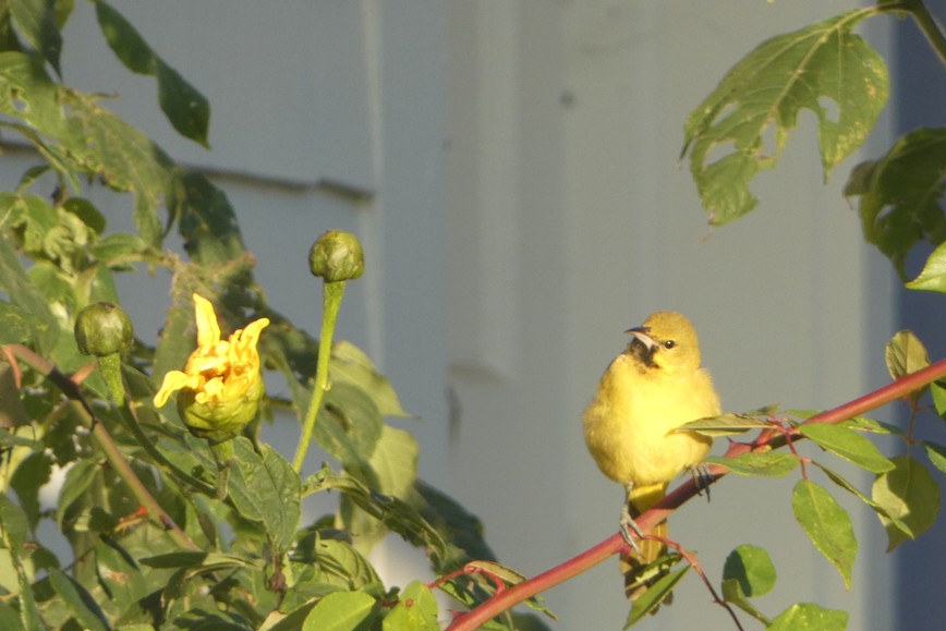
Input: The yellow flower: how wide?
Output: 3.5cm
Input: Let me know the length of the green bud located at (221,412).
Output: 3.1cm
